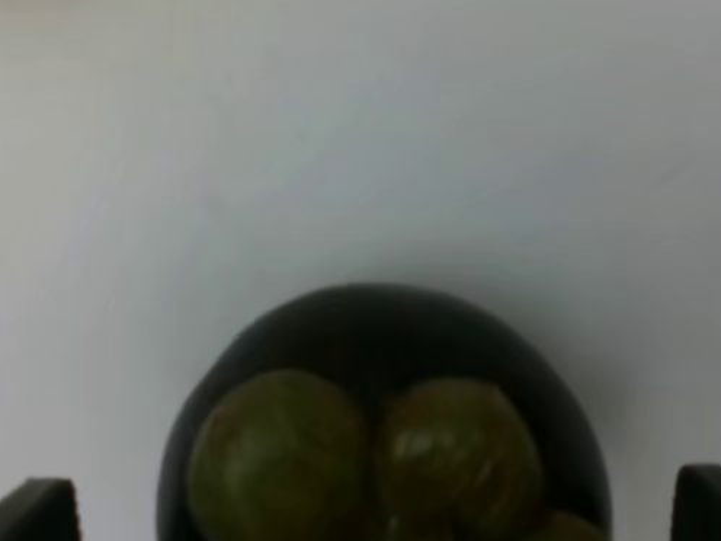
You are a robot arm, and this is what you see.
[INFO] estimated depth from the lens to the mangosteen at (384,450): 0.103 m
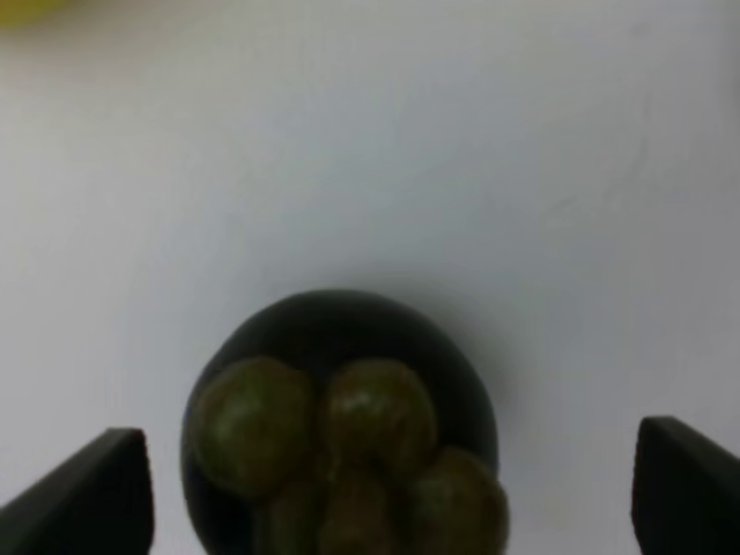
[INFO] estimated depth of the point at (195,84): 0.162 m
